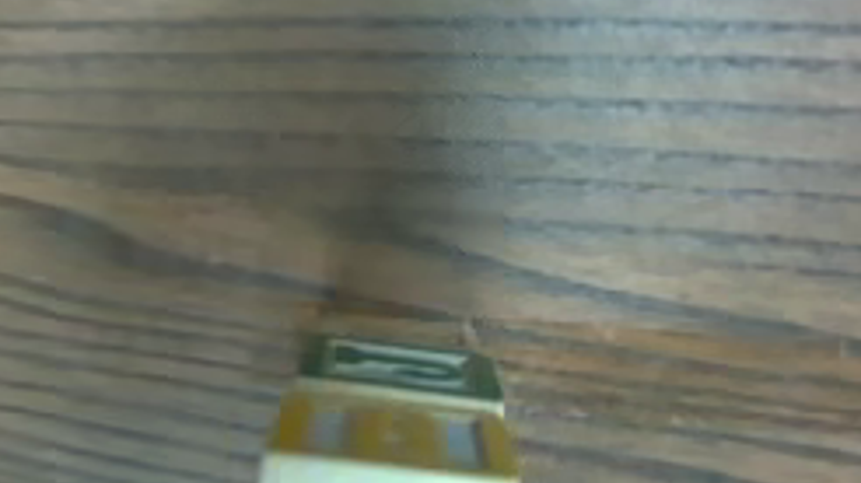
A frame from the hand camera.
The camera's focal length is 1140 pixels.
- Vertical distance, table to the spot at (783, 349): 0.0 centimetres
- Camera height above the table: 21.2 centimetres
